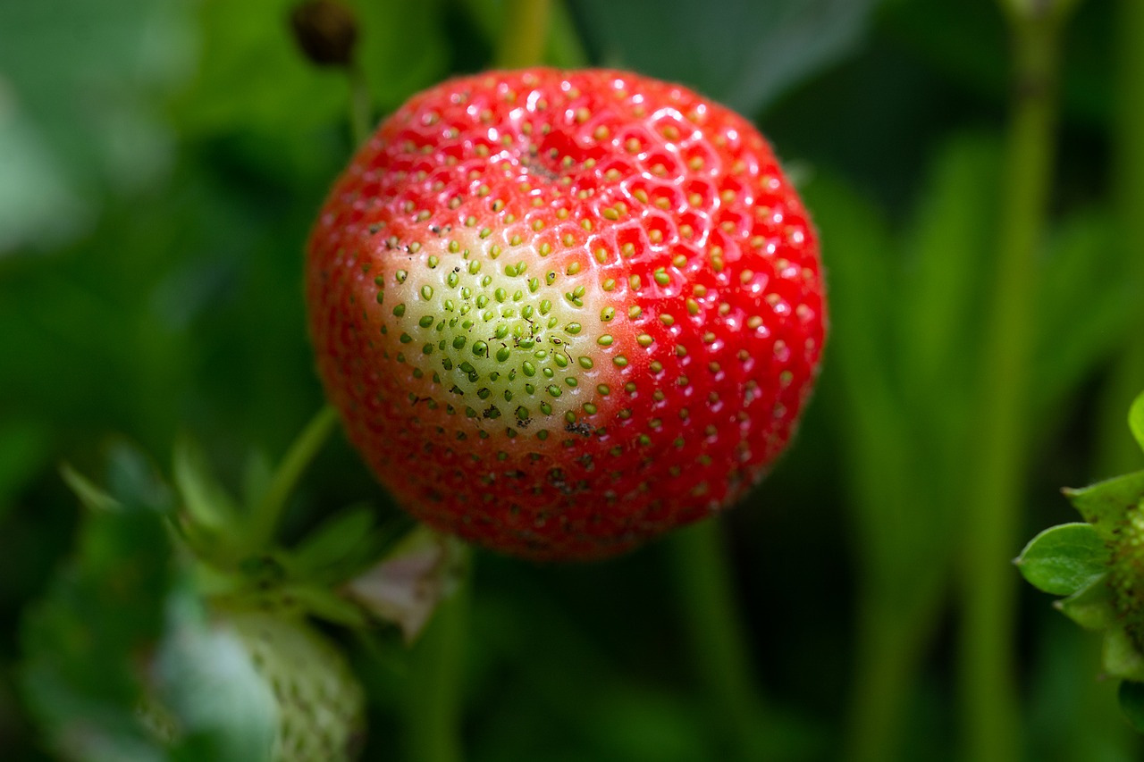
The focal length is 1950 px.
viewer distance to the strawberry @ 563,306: 11.8 cm
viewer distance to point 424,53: 17.0 cm
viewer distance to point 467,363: 11.9 cm
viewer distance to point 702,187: 12.6 cm
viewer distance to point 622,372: 12.0 cm
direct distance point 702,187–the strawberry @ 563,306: 1.4 cm
